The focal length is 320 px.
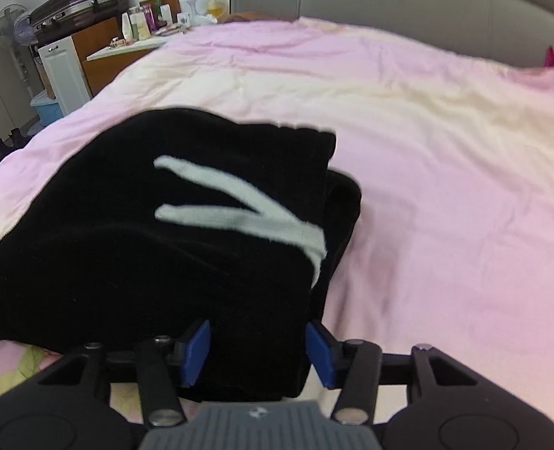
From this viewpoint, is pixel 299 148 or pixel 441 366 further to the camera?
pixel 299 148

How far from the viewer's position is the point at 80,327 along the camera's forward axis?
0.156m

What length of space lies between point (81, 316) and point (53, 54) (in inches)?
70.11

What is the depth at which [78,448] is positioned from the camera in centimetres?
3.8

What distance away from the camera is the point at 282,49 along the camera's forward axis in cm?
61.9

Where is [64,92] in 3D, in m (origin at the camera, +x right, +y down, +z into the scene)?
(-1.183, -0.788, 1.384)

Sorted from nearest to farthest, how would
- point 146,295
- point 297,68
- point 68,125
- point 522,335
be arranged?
1. point 146,295
2. point 522,335
3. point 68,125
4. point 297,68

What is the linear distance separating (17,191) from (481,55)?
1138 millimetres

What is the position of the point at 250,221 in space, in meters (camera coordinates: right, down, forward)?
(-0.016, -0.002, 0.195)

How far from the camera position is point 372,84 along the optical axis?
47.3cm

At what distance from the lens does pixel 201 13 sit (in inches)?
46.60

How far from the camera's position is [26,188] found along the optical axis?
338mm

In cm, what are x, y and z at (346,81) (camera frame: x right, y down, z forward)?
(11.9, -24.3, 48.6)

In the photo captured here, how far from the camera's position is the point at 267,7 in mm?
939

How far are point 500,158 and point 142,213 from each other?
1.337 feet

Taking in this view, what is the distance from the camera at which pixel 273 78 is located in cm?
51.6

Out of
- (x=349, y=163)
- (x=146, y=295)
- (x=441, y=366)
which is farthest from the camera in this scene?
(x=349, y=163)

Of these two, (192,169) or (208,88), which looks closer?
(192,169)

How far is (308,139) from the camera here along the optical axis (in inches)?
8.76

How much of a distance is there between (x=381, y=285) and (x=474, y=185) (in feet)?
0.607

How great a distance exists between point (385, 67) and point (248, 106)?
28.4 cm

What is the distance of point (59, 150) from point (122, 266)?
0.344 m
